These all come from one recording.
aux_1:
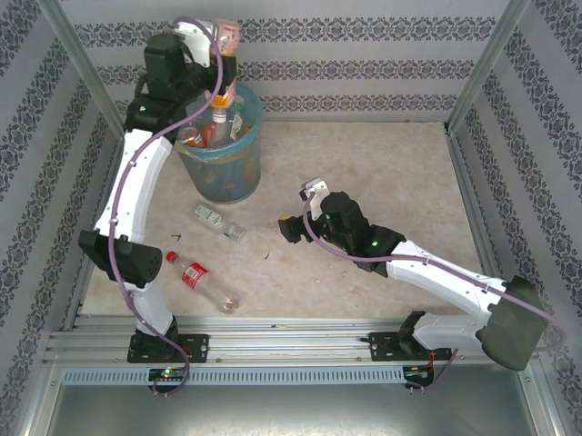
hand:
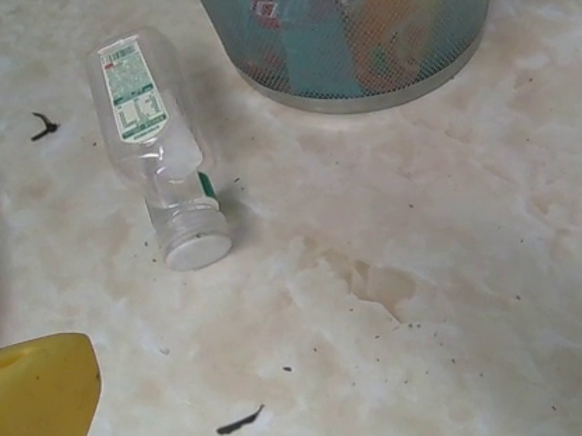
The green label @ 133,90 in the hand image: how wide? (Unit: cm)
roughly 2.9 centimetres
